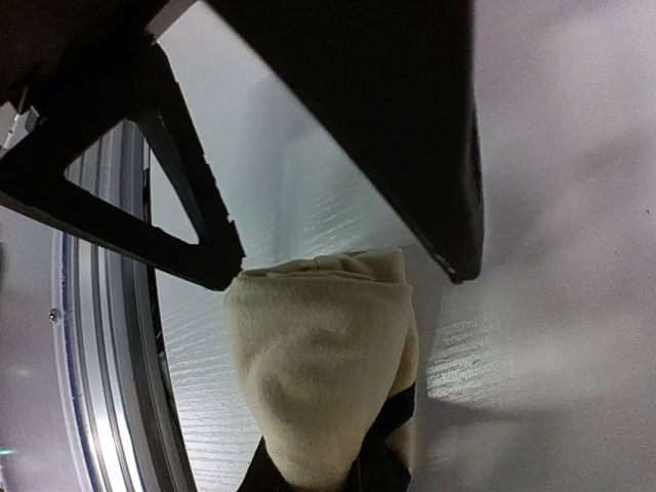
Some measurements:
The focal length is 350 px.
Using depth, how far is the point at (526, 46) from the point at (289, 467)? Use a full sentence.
Measured in 3D, the distance from the point at (526, 46) to the point at (289, 467) is 140mm.
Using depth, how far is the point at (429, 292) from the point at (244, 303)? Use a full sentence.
Measured in 3D, the distance from the point at (429, 292) to the point at (244, 303) is 53mm.
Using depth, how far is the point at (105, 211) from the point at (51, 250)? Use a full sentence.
Measured in 3D, the distance from the point at (105, 211) to the point at (51, 250) is 201mm.
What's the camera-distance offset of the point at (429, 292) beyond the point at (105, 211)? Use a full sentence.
The point at (429, 292) is more remote from the camera than the point at (105, 211) by 20mm.
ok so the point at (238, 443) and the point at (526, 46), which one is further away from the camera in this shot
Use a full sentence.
From the camera's viewpoint, the farther of the point at (238, 443) and the point at (526, 46) is the point at (238, 443).
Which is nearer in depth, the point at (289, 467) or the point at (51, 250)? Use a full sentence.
In this photo, of the point at (289, 467) and the point at (51, 250), the one closer to the camera is the point at (289, 467).
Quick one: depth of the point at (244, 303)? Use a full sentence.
From where the picture was taken, the point at (244, 303) is about 76mm away.
